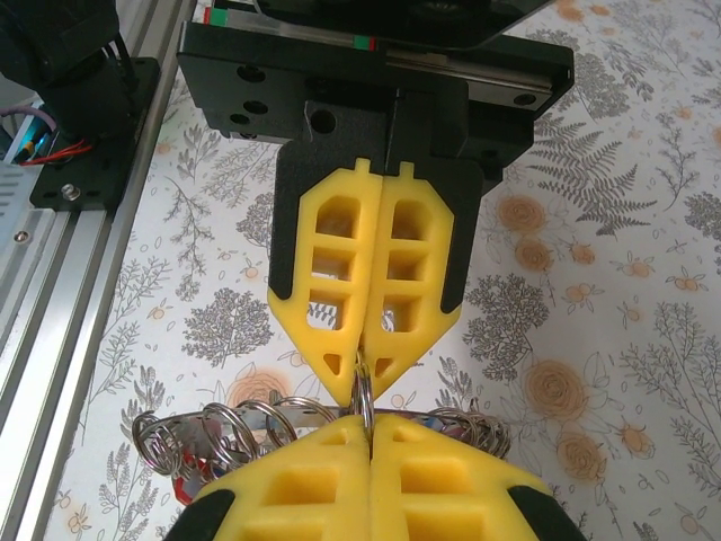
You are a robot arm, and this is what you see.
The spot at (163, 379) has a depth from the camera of two hundred ninety-one millimetres.
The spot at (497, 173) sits one hundred fifty-six millimetres from the camera.
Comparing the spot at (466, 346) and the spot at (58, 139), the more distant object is the spot at (58, 139).
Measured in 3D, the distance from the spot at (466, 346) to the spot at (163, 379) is two hundred six millimetres.
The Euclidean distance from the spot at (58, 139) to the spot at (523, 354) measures four hundred thirty-seven millimetres.
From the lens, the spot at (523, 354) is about three hundred two millimetres away.
